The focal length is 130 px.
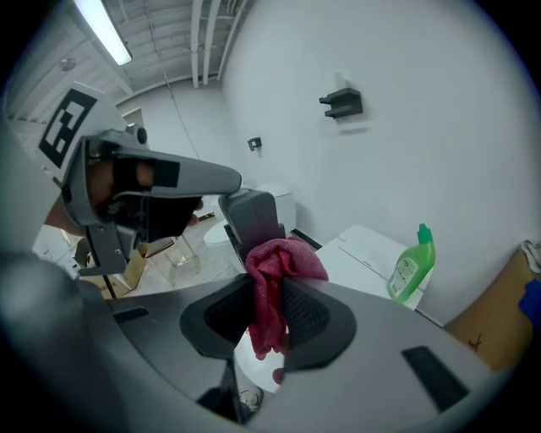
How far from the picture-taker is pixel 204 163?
82 mm

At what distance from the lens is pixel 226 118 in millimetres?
1947

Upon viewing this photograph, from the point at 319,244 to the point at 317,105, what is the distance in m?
1.029

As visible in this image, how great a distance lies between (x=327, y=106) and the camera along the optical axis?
51.4 centimetres

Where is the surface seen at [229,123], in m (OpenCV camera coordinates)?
(-0.778, -1.679, 2.002)

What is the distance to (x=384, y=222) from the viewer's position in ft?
1.643

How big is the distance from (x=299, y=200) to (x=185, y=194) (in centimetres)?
108.3

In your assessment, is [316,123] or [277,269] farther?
[316,123]

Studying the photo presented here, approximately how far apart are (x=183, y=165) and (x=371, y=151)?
660 mm

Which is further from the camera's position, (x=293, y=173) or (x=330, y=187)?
(x=293, y=173)

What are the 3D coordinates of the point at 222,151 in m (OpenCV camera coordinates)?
(-0.900, -1.148, 2.132)

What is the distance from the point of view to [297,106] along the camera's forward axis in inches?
26.51

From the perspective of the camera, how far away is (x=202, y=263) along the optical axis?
1.263 m

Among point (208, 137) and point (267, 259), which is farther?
point (208, 137)

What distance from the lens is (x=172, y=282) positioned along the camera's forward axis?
3.465 feet

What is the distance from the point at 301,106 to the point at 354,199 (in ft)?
2.128

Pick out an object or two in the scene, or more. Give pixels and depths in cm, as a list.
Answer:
- pink cloth [286,259]: 8.6 cm

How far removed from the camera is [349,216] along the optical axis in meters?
0.692
